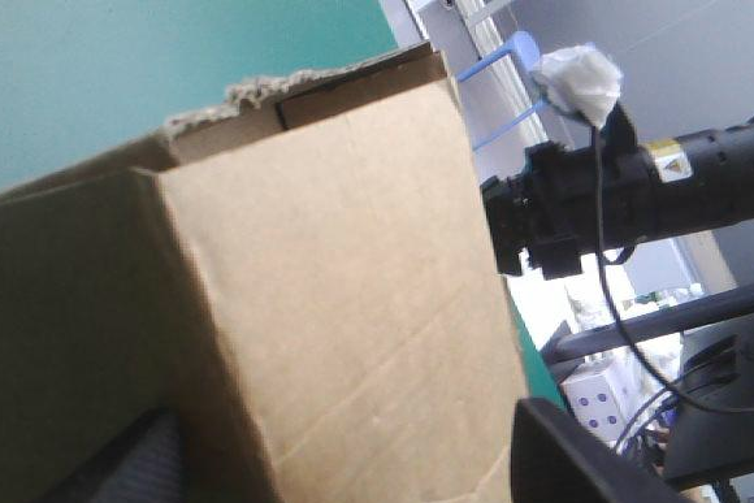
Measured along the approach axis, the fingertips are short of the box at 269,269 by 14 millimetres.
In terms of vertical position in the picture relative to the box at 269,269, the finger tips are further down.
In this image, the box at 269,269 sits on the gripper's left.
